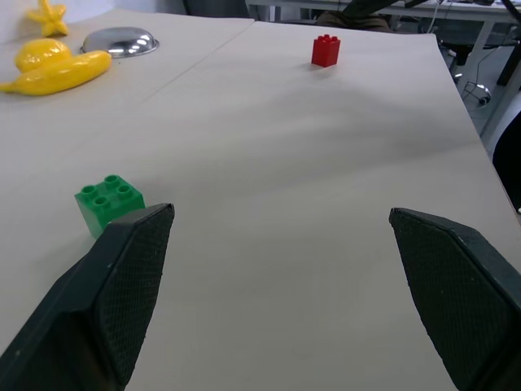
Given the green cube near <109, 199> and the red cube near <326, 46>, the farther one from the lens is the red cube.
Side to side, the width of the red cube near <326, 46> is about 4.0 centimetres.
